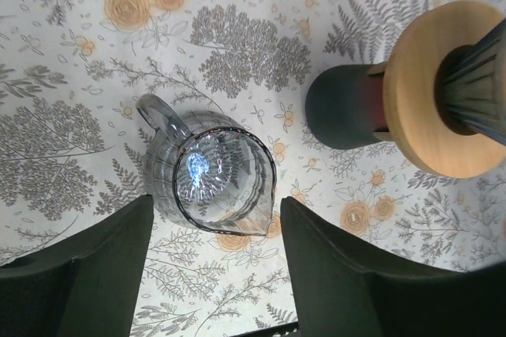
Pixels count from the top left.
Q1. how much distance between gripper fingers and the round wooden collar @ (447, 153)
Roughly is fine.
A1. roughly 17 cm

